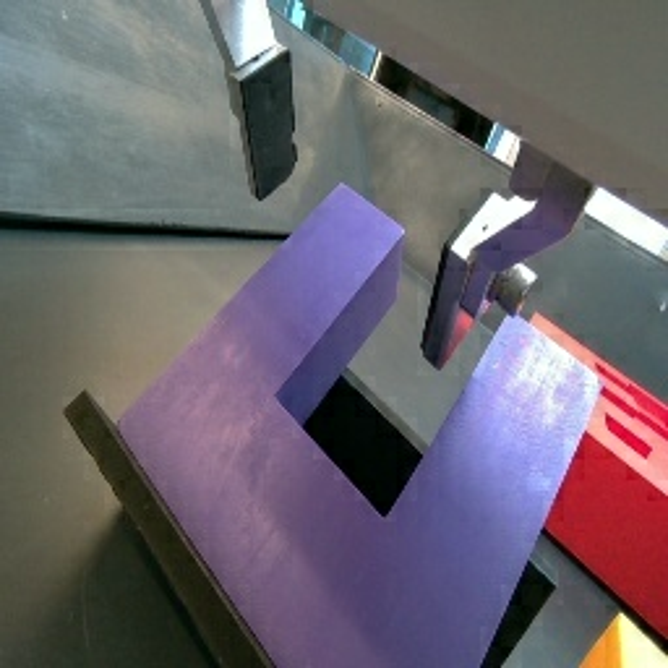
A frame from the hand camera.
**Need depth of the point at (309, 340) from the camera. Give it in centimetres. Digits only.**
17.4

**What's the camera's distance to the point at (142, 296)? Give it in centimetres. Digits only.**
22.6

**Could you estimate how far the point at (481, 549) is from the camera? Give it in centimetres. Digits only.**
13.4

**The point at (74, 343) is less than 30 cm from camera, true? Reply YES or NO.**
YES

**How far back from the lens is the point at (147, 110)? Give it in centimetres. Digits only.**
29.1

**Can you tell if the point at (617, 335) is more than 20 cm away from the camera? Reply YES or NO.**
YES

